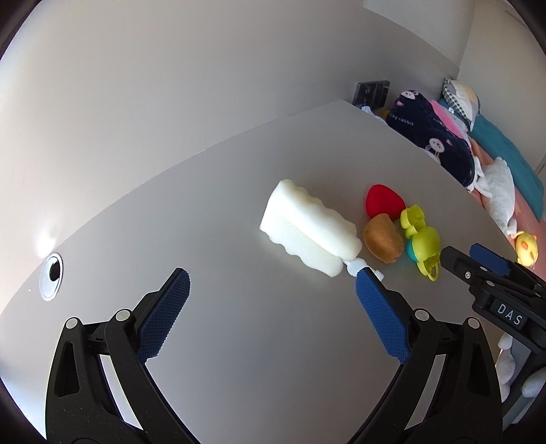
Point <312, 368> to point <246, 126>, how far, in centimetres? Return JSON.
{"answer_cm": 29.6}
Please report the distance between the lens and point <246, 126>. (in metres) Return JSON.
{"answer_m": 0.279}
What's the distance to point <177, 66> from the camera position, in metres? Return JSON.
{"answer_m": 0.155}
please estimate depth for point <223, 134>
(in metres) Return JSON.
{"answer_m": 0.262}
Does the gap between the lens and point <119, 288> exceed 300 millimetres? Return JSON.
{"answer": false}
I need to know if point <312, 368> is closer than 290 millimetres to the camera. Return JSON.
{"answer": true}
